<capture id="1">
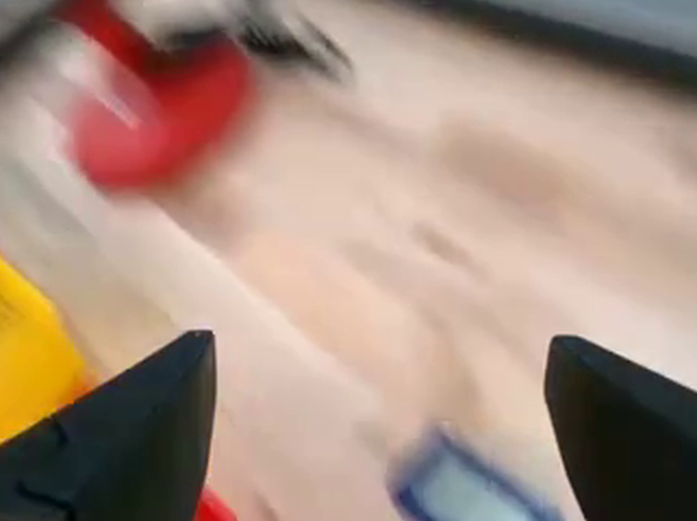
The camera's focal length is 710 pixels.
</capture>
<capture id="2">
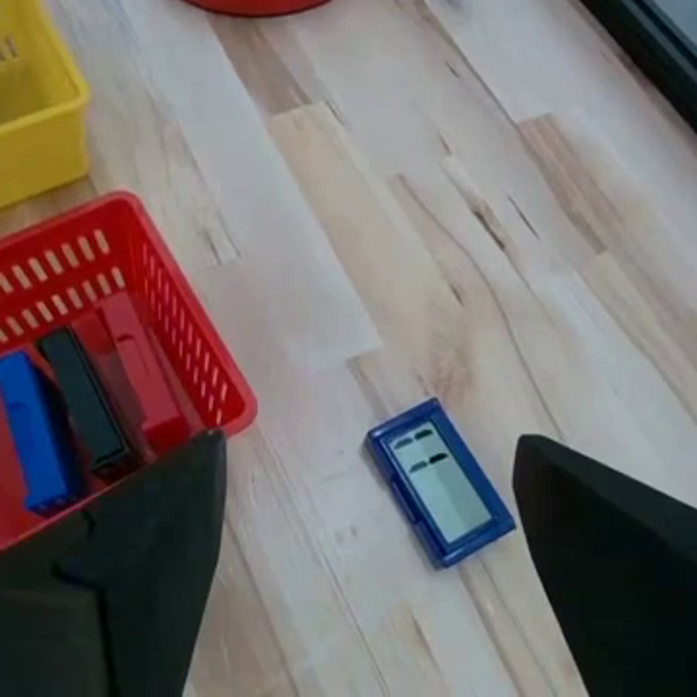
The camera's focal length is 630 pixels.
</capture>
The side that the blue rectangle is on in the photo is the right.
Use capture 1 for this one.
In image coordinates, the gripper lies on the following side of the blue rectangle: left.
